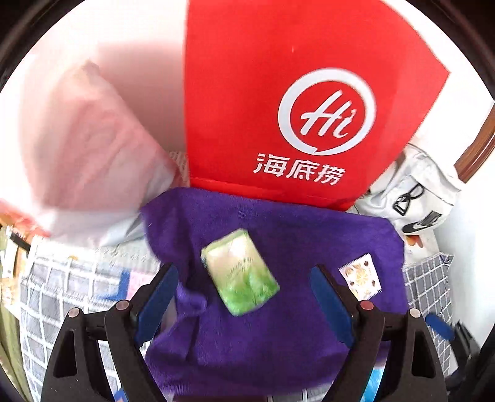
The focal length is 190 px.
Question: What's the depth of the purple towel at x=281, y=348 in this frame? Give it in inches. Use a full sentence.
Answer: The distance between the lens and the purple towel at x=281, y=348 is 6.6 inches.

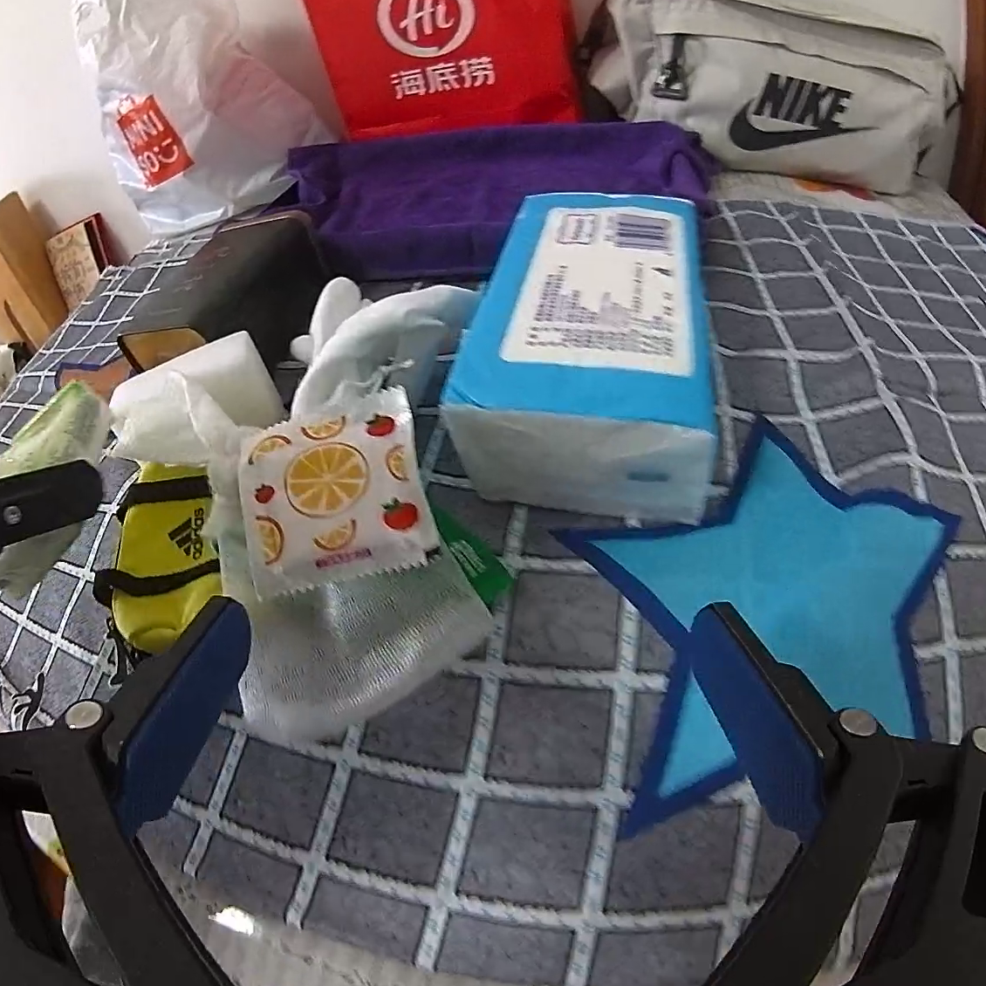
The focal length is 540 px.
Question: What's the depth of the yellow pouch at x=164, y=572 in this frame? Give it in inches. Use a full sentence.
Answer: The distance between the lens and the yellow pouch at x=164, y=572 is 7.6 inches.

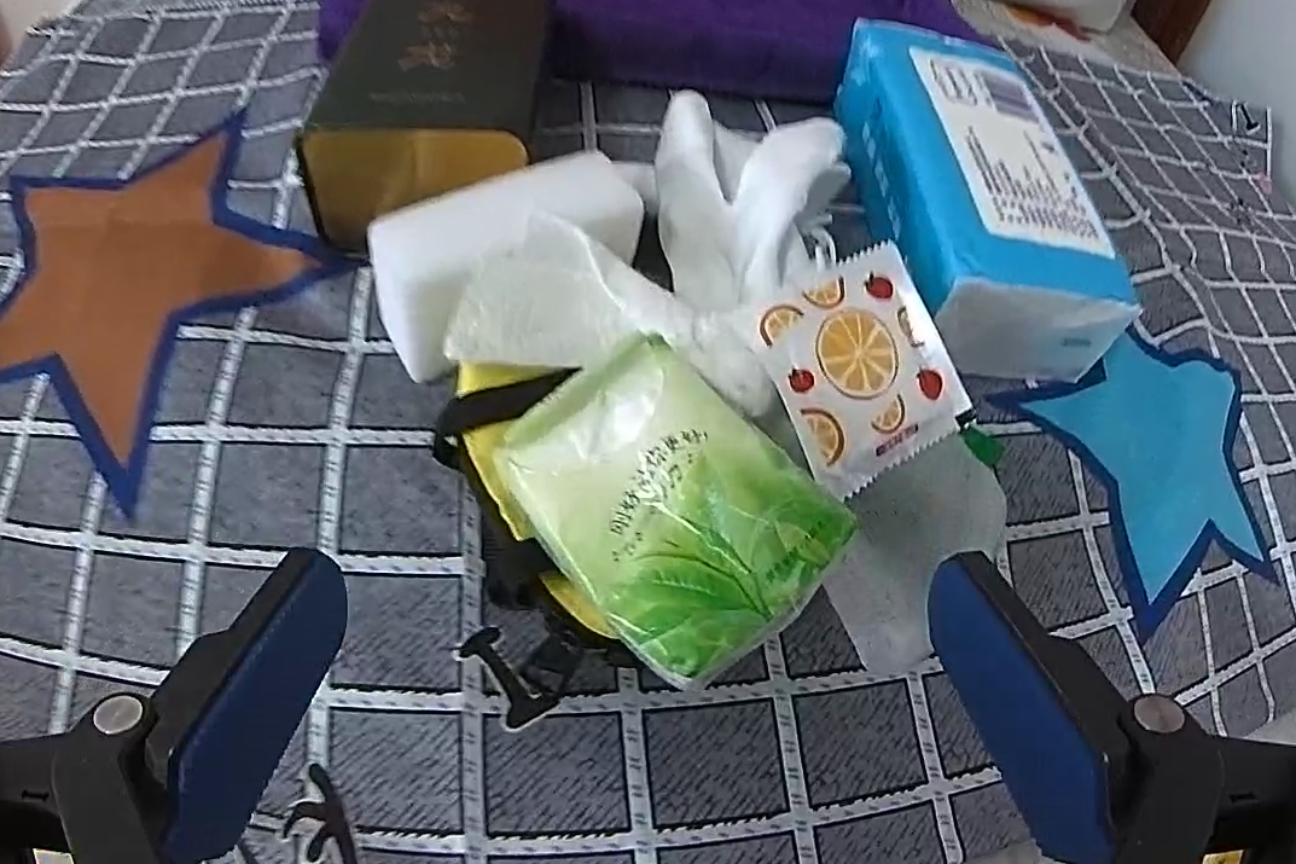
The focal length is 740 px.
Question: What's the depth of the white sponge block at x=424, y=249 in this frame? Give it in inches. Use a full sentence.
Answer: The distance between the lens and the white sponge block at x=424, y=249 is 7.8 inches.

